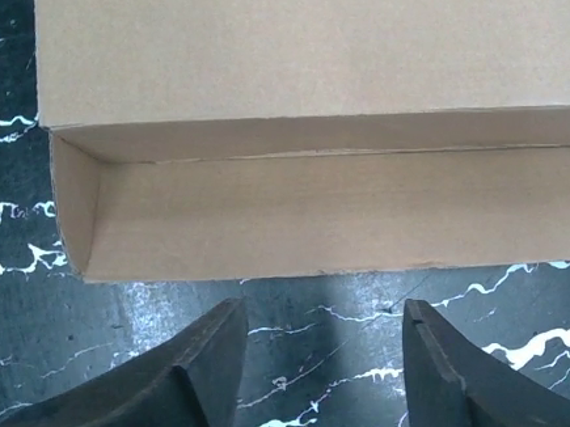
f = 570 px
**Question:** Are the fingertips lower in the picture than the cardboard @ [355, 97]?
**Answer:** Yes.

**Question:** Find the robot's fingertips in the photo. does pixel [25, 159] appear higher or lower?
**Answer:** Higher.

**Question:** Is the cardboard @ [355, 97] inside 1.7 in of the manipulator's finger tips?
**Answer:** No.

